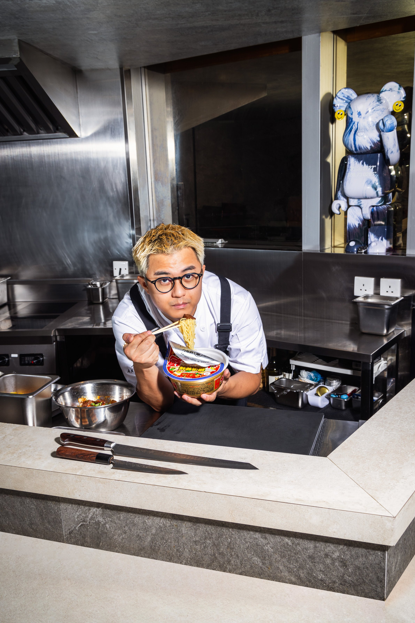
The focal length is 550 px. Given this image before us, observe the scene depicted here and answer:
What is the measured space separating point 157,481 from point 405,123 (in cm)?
228

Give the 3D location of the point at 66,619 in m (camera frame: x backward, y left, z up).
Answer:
(-0.99, 0.26, -0.57)

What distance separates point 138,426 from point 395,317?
62.7 inches

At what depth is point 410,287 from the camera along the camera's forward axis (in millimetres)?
2643

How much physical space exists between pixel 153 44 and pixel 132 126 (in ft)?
2.50

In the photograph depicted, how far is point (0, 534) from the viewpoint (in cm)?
125

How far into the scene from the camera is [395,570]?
1.01 meters

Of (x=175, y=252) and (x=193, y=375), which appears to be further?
(x=175, y=252)

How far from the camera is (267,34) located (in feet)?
9.08

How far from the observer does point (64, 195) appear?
3650mm

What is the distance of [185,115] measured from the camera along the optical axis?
11.6 ft

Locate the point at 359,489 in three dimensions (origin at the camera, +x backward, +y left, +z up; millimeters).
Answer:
(-1001, -282, -329)

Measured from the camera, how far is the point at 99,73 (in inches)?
137

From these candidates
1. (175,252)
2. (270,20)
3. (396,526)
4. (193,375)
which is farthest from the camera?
(270,20)

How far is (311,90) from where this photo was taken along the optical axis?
288 centimetres

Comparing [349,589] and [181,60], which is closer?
[349,589]

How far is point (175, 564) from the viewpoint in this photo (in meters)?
1.12

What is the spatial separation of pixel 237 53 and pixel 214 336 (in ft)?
6.65

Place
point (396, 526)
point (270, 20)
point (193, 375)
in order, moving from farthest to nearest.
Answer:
point (270, 20) > point (193, 375) > point (396, 526)

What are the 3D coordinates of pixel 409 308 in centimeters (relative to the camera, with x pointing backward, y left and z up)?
(-265, -98, 1)

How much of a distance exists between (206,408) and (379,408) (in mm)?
1263

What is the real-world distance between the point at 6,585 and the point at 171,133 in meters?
3.07

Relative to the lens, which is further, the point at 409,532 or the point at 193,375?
the point at 193,375
